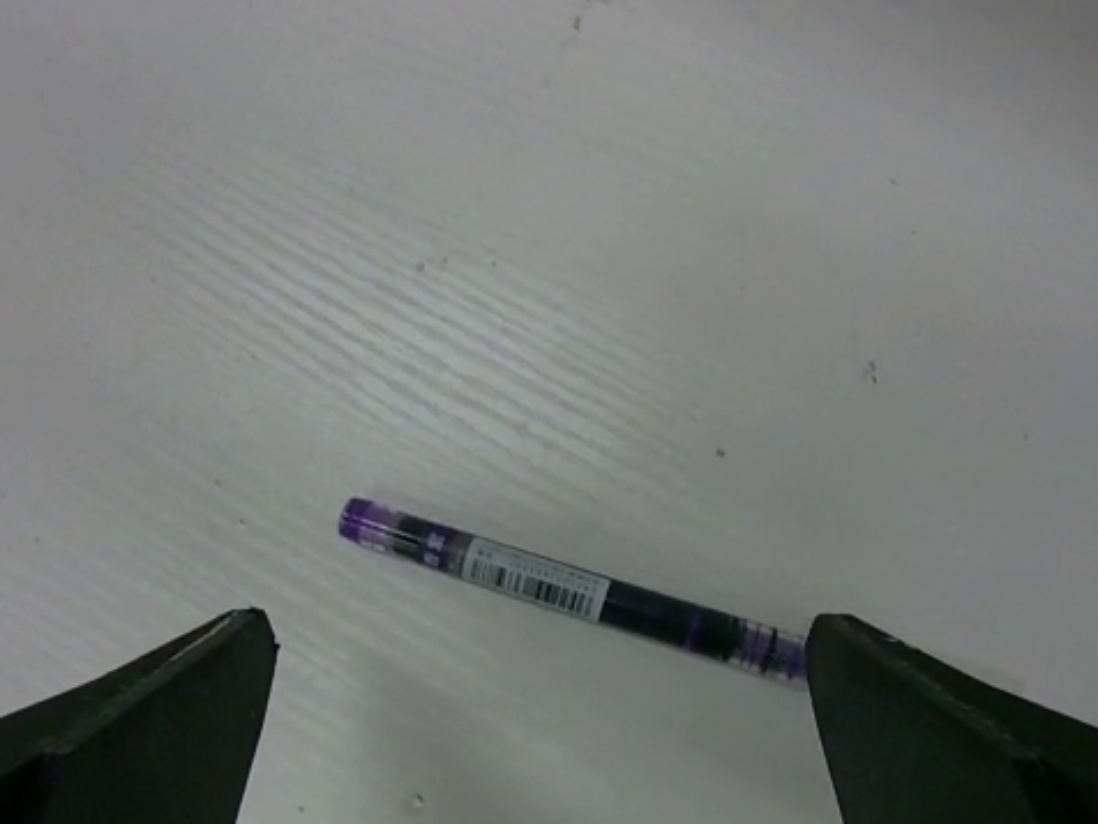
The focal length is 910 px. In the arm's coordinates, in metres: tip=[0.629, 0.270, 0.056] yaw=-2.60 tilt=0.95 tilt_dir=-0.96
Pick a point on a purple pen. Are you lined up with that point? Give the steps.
Purple pen: pixel (566, 585)
Going straight down, the gripper lands at: (557, 622)
Error right in the picture ≈ 0.002 m
Error up in the picture ≈ 0.008 m
Picture right, in the arm's axes = (cos(yaw), sin(yaw)) = (cos(-2.60), sin(-2.60)) = (-0.857, -0.516)
Picture up, in the arm's axes = (-sin(yaw), cos(yaw)) = (0.516, -0.857)
Move = error right × picture right + error up × picture up = 0.002 × (-0.857, -0.516) + 0.008 × (0.516, -0.857) = (0.002, -0.008) m
Goal = tip + move = (0.629, 0.270) + (0.002, -0.008) = (0.631, 0.262) m
Distance to move = √(0.002² + (-0.008)²) = 0.008 m
Lined up (within 0.02 m)? 0.008 < 0.02, so yes
